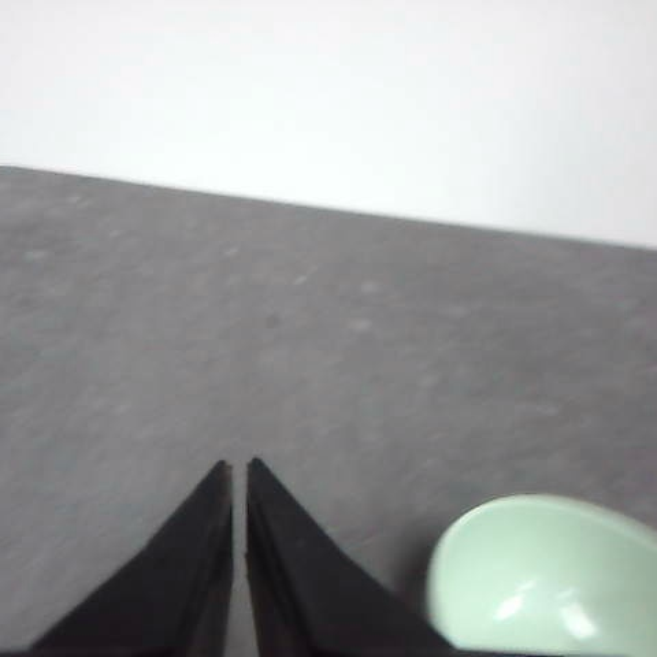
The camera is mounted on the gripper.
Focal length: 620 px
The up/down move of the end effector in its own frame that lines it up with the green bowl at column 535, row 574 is 143 mm down.
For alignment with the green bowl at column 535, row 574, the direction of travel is right.
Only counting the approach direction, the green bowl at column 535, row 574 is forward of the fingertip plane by 133 mm.
